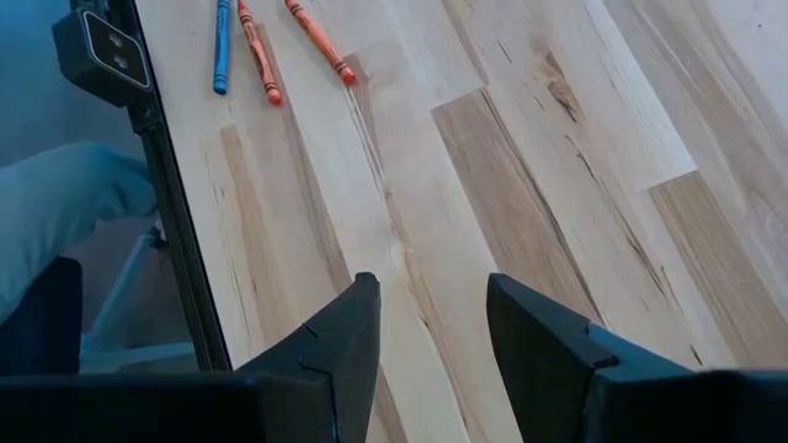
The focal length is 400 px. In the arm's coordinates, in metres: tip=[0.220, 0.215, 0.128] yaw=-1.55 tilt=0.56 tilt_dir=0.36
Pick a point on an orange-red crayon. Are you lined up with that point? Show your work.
Orange-red crayon: at (318, 37)
Going straight down, the gripper lands at: (466, 288)
Gap right in the picture ≈ -0.099 m
Gap up in the picture ≈ 0.176 m
Picture right, in the arm's axes = (cos(yaw), sin(yaw)) = (cos(-1.55), sin(-1.55)) = (0.021, -1.000)
Picture up, in the arm's axes = (-sin(yaw), cos(yaw)) = (1.000, 0.021)
Move = gap right × picture right + gap up × picture up = -0.099 × (0.021, -1.000) + 0.176 × (1.000, 0.021) = (0.174, 0.103) m
Goal = tip + move = (0.220, 0.215) + (0.174, 0.103) = (0.394, 0.318) m
Distance to move = √(0.174² + 0.103²) = 0.202 m
Lined up (within 0.02 m)? 0.202 ≥ 0.02, so no
